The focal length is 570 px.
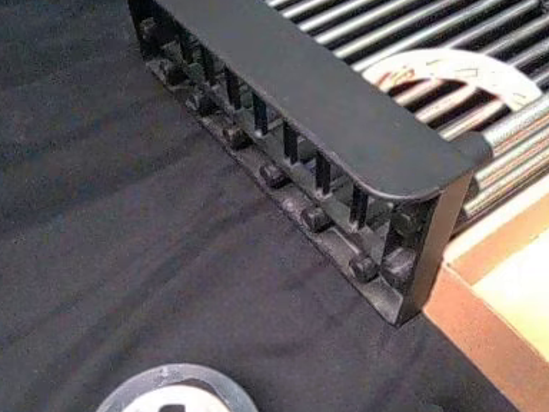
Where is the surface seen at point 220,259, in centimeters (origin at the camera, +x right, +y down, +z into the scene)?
(-2.3, 2.3, 24.3)

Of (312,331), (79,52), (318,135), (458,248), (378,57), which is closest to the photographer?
(318,135)

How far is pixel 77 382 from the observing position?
8.30 inches

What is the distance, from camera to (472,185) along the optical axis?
18.3 centimetres

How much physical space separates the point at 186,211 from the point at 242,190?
28mm

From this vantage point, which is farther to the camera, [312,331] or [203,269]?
[203,269]

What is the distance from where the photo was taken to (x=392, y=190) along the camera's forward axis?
15.1cm

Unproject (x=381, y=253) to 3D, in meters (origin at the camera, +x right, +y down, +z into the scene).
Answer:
(0.040, 0.018, 0.212)

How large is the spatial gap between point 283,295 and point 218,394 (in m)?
0.059

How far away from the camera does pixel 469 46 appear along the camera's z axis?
0.326m

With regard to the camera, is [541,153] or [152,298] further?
[152,298]

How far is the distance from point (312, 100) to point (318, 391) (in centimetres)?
10.4

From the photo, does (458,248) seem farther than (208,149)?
No

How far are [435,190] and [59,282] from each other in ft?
0.550

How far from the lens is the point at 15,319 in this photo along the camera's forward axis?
0.231 meters

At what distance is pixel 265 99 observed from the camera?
181mm

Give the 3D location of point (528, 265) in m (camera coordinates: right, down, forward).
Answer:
(0.104, 0.024, 0.228)

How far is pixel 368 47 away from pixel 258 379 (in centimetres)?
20.4

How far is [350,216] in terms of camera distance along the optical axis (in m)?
0.221

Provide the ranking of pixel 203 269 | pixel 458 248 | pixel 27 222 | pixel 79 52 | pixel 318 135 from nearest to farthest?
1. pixel 318 135
2. pixel 458 248
3. pixel 203 269
4. pixel 27 222
5. pixel 79 52

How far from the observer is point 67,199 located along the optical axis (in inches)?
10.73

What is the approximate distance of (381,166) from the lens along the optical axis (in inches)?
6.14
